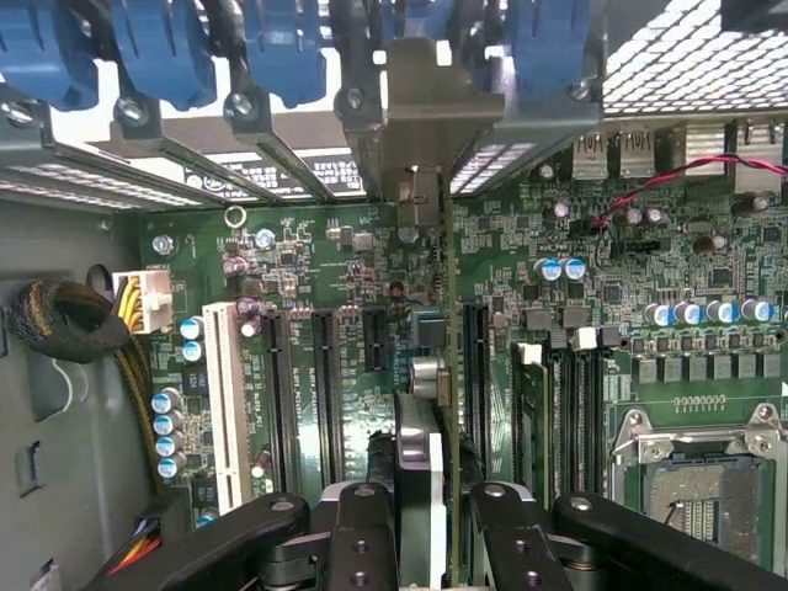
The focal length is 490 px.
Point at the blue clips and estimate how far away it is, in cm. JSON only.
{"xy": [282, 56], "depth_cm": 7.5}
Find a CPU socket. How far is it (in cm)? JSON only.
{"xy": [704, 485], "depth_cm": 20.5}
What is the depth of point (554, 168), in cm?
18.8
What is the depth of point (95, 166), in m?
0.109
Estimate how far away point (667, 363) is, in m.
0.200
